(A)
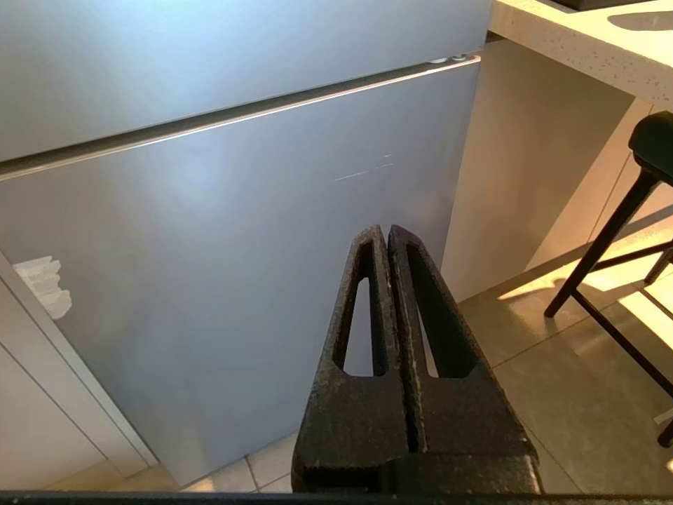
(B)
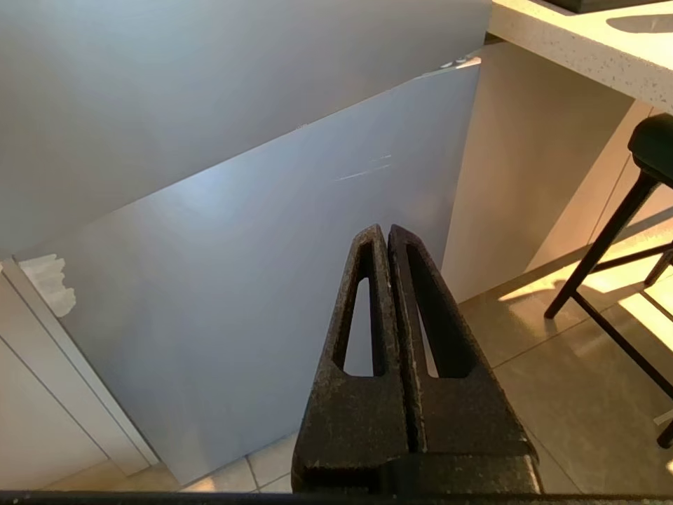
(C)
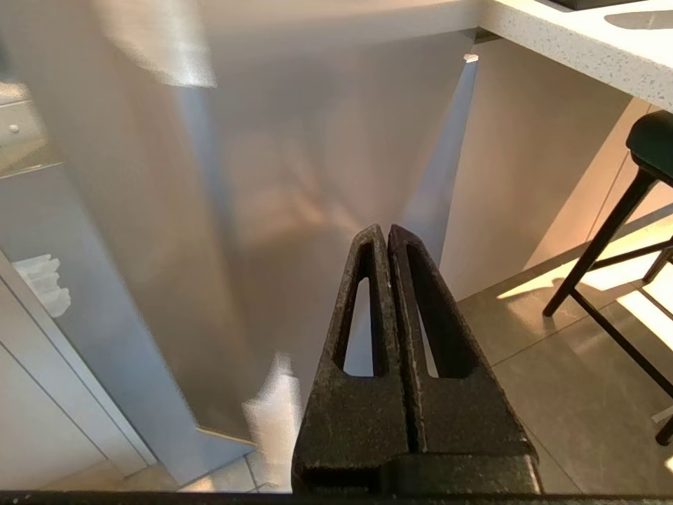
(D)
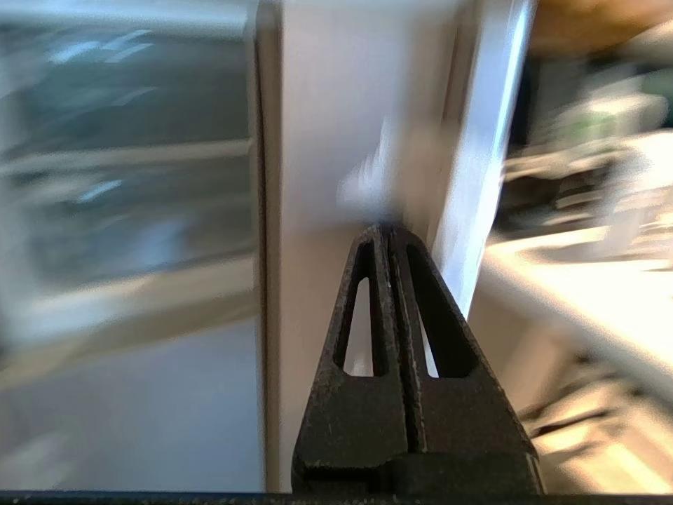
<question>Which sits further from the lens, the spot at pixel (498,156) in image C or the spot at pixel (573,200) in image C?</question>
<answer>the spot at pixel (573,200) in image C</answer>
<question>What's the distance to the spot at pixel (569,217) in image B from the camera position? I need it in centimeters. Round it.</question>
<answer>about 117 centimetres</answer>
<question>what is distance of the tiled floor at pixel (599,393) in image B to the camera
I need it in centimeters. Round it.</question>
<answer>about 110 centimetres</answer>
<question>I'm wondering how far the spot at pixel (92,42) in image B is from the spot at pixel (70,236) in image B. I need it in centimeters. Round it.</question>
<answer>about 21 centimetres</answer>
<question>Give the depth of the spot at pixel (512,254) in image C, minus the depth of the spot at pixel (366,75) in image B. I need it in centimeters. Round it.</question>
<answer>62 centimetres</answer>
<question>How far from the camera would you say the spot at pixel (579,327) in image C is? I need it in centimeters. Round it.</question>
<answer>about 123 centimetres</answer>
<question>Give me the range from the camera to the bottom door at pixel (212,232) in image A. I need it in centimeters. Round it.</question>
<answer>about 58 centimetres</answer>
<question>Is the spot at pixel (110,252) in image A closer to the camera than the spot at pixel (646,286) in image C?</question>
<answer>yes</answer>
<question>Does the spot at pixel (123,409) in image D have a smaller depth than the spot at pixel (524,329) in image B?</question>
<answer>yes</answer>
